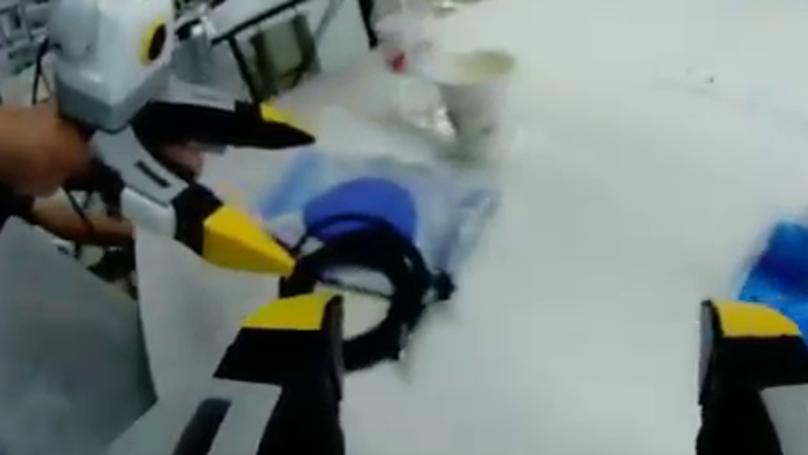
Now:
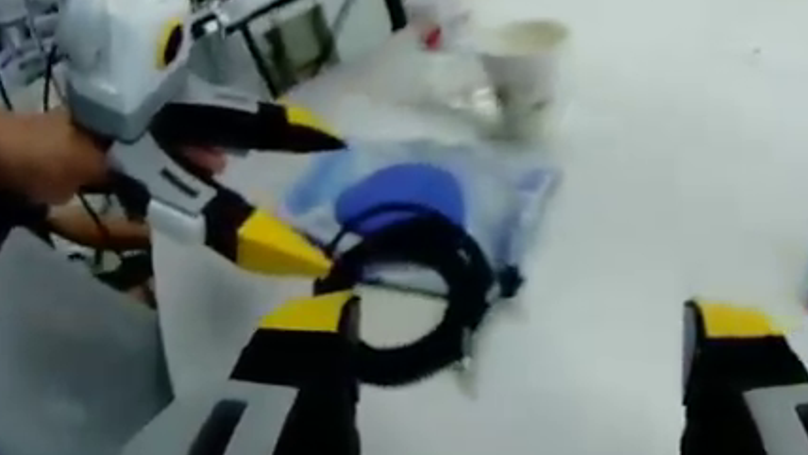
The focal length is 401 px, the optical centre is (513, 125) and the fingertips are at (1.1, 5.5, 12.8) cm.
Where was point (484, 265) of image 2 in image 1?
[424, 271]
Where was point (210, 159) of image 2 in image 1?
[188, 157]
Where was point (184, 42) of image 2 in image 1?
[167, 43]
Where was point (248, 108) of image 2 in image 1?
[224, 106]
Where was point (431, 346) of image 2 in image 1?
[372, 341]
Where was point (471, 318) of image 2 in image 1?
[409, 318]
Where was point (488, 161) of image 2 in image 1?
[441, 180]
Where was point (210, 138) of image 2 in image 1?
[187, 135]
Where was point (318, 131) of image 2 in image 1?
[291, 127]
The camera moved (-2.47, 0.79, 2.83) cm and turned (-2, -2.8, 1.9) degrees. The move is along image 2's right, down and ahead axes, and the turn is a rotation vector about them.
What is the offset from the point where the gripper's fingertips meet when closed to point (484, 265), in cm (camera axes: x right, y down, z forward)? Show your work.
In image 1: (424, 271)
Lens distortion: too large to triangulate
Depth: about 21.0 cm
Right of the camera: about -1.6 cm
Down from the camera: about 7.7 cm
Offset = (right, down, depth) - fingertips = (-1.6, 7.7, 21.0) - (1.1, 5.5, 12.8) = (-2.7, 2.2, 8.2) cm
Would the fingertips close on that exact spot? no
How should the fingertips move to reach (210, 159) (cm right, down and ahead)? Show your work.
In image 1: (188, 157)
Lens distortion: too large to triangulate
Depth: about 19.8 cm
Right of the camera: about -19.0 cm
Down from the camera: about 2.1 cm
Offset = (right, down, depth) - fingertips = (-19.0, 2.1, 19.8) - (1.1, 5.5, 12.8) = (-20.1, -3.4, 7.0) cm
Would the fingertips close on that exact spot? no
